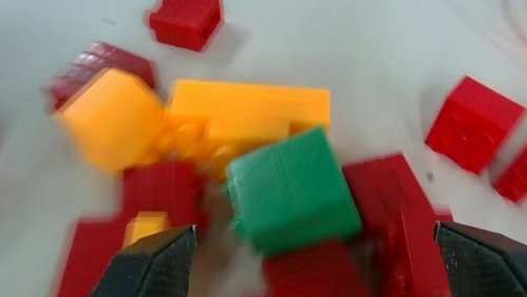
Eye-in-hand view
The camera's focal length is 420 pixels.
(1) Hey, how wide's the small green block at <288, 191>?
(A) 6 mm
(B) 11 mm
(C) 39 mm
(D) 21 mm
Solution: (C)
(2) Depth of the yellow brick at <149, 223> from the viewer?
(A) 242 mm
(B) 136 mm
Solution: (B)
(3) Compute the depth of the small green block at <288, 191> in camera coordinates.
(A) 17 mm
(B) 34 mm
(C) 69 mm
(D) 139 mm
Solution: (D)
